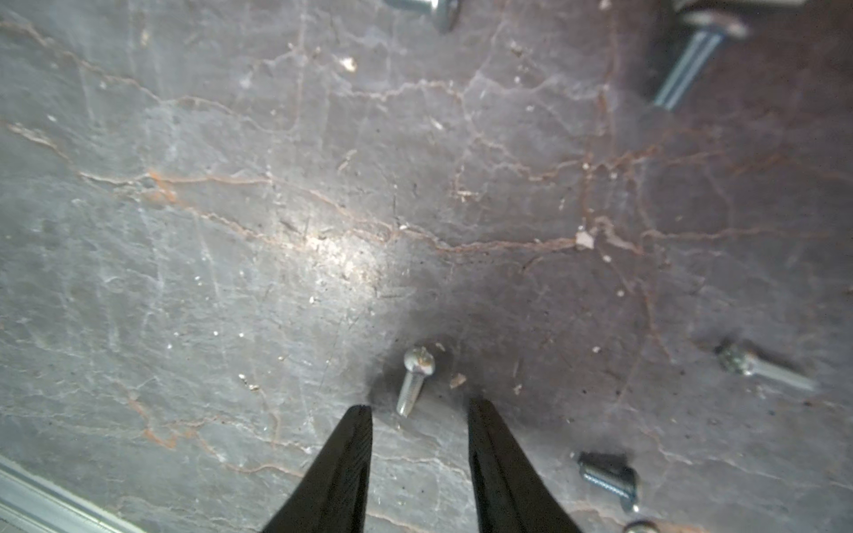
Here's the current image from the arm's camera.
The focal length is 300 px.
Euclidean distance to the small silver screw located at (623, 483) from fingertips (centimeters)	6.4
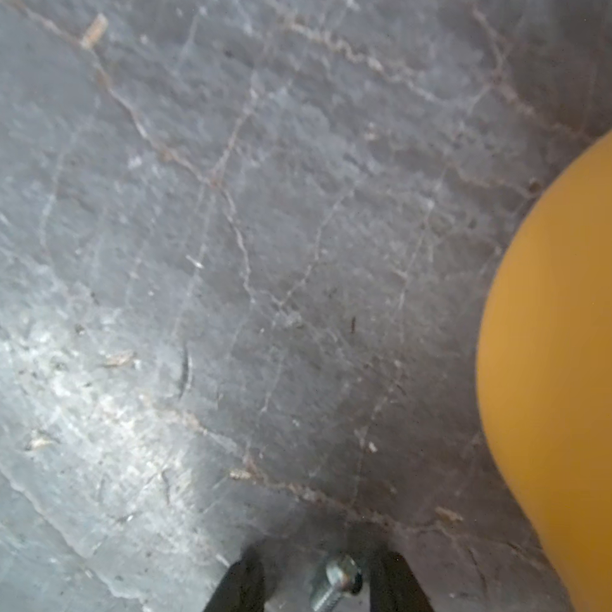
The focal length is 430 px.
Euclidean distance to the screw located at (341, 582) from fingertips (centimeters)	0.5
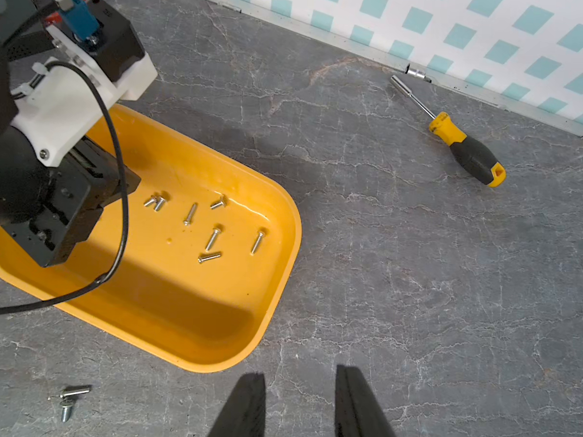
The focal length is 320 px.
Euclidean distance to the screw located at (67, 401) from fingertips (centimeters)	30.2
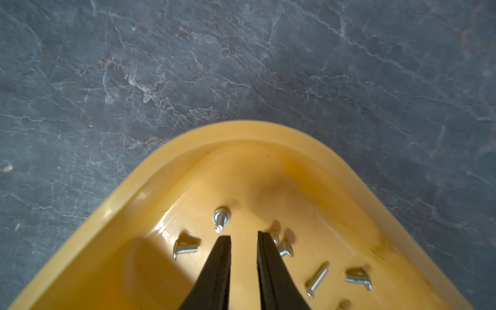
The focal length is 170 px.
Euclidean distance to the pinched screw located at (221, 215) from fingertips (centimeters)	3.1
